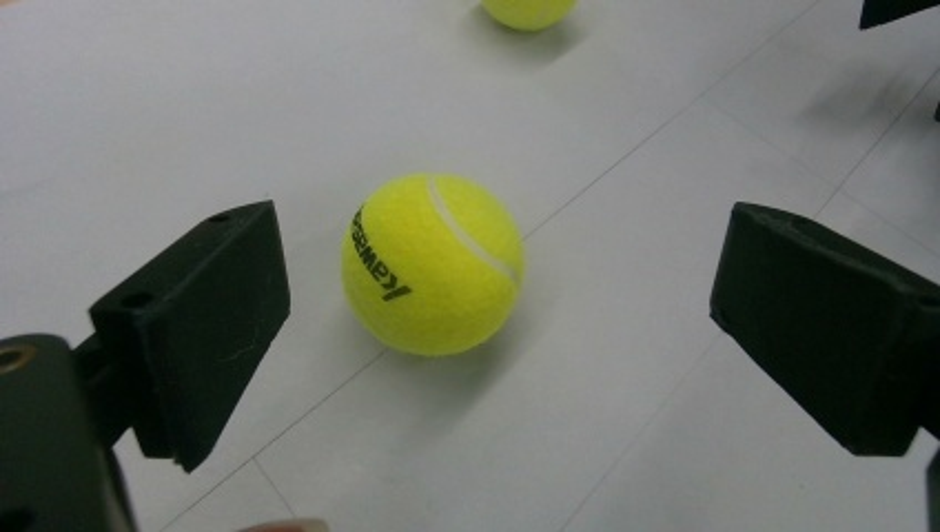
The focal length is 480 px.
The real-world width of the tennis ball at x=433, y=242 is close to 6.2 centimeters.
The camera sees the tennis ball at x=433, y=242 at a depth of 15.1 centimeters.
